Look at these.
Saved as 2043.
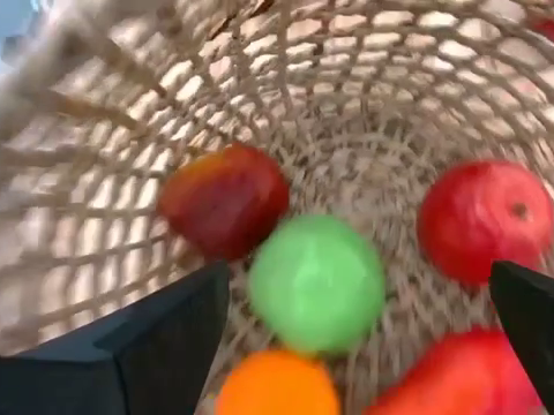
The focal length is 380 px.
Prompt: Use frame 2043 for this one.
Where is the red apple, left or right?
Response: right

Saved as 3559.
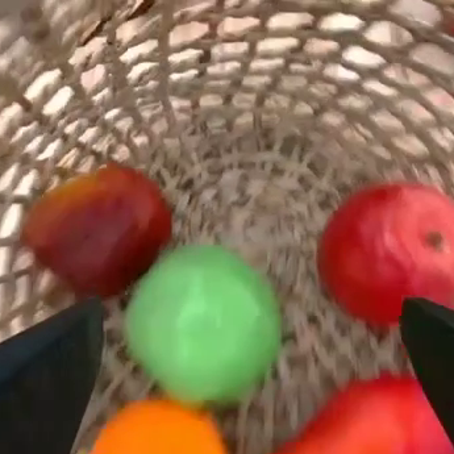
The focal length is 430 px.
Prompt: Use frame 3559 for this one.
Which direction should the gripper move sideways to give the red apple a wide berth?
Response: left

